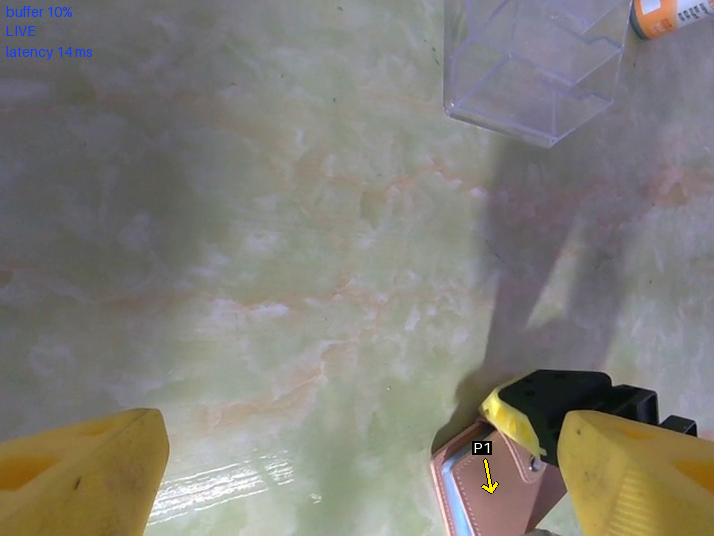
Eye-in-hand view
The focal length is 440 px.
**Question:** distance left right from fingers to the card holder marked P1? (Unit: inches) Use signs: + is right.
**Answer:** +2.9

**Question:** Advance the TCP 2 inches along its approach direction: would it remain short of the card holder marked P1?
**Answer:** Yes.

